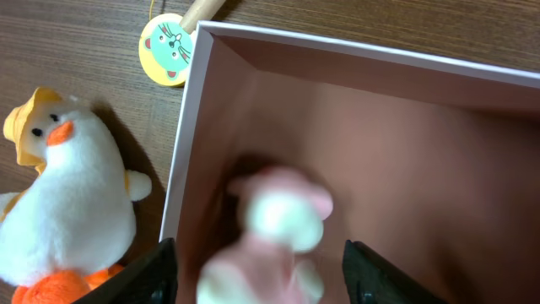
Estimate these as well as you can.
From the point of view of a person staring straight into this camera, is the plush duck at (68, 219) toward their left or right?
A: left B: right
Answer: B
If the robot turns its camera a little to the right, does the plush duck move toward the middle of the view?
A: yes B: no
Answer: B
